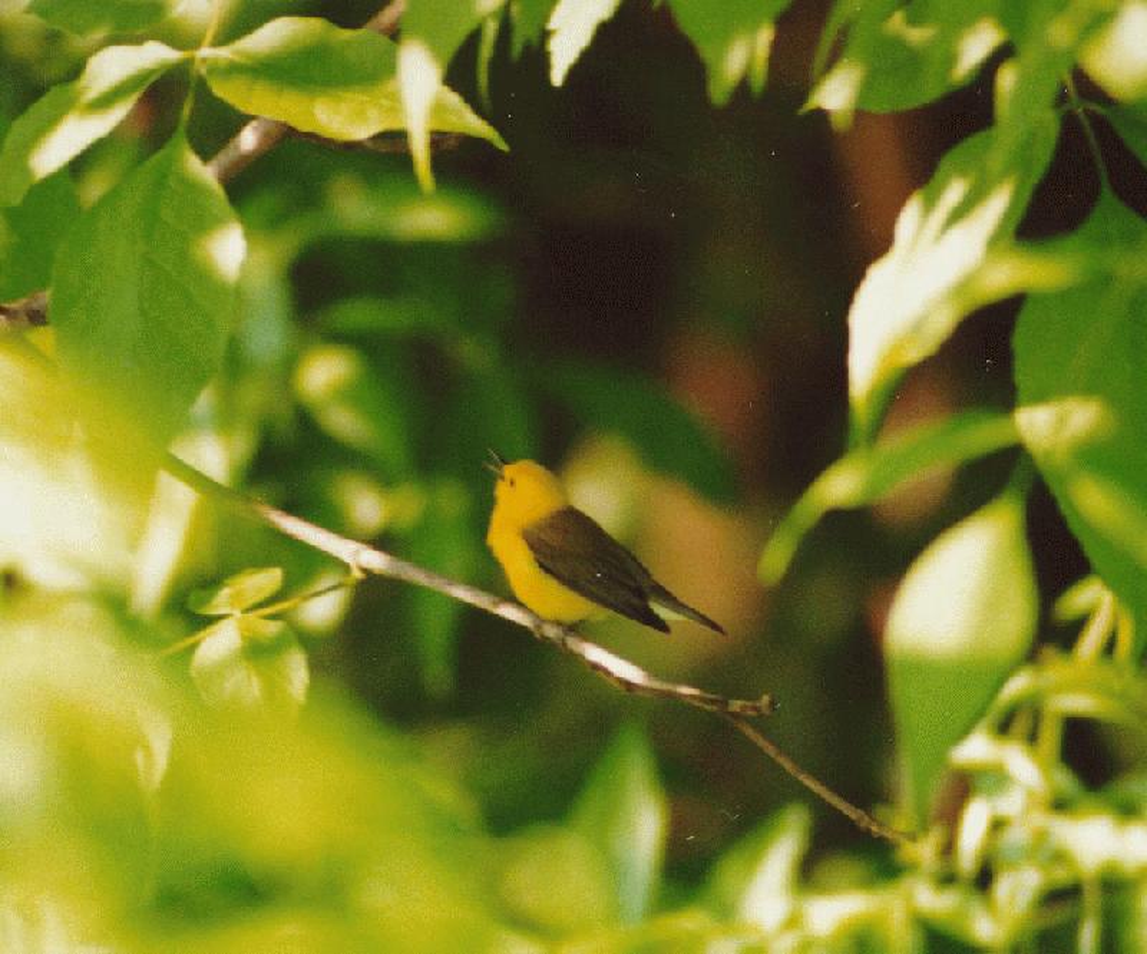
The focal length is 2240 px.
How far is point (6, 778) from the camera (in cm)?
66.8
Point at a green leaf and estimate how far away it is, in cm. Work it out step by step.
Pixel: (958, 634)
Edge pixels: (918, 821), (1004, 494)
Span in the image = √((1004 − 918)² + (821 − 494)²) = 338 px
Real span ≈ 12.8 cm
Depth = focal length × real span ÷ span in the image = 2240 × 12.8 ÷ 338 = 84.8 cm
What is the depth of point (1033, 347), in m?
0.92
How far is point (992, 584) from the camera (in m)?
0.86
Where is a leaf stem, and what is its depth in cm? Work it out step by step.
Pixel: (1087, 129)
Edge pixels: (1067, 75), (1107, 190)
Span in the image = √((1107 − 1067)² + (190 − 75)²) = 122 px
Real span ≈ 5.3 cm
Depth = focal length × real span ÷ span in the image = 2240 × 5.3 ÷ 122 = 97.3 cm
